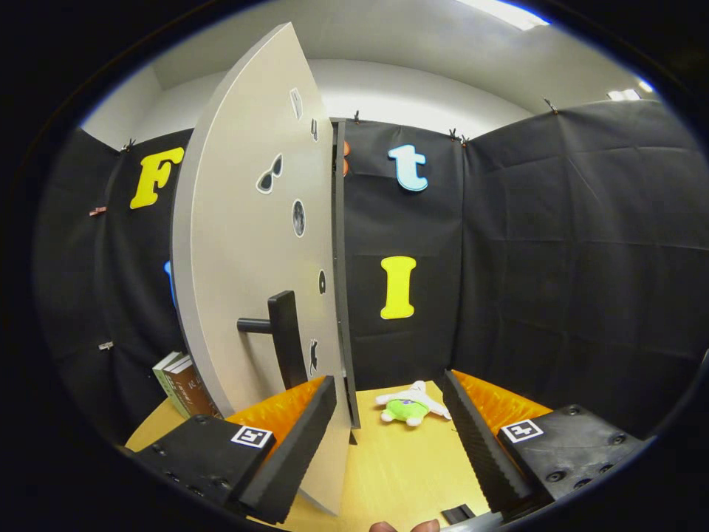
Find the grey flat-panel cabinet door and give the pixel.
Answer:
[247,244]

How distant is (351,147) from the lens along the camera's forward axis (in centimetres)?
100.2

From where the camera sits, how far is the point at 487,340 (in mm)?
960

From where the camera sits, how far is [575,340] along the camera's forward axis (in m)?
0.509

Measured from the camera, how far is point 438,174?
3.566ft

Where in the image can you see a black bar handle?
(283,336)

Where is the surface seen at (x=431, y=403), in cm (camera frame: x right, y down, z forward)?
(22.0, 47.9, 59.4)

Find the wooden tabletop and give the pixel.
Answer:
(394, 473)

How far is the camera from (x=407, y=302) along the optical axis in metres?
1.093

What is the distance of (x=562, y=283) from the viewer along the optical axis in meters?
0.596

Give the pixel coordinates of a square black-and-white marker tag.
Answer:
(252, 436)

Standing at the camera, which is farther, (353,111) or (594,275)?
(353,111)

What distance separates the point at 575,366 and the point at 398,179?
1147 mm

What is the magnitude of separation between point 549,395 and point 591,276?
0.544 meters

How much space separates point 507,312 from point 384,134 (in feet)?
3.647

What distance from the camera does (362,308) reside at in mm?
1060

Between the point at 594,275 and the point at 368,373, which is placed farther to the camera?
the point at 368,373

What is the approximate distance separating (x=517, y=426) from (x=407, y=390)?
834 mm

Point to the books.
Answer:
(185,384)

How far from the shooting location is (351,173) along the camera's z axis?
3.297 feet

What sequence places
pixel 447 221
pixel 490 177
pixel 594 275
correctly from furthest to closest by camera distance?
pixel 447 221, pixel 490 177, pixel 594 275

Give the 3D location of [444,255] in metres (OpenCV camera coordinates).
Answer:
(0.431, -0.062, 1.112)
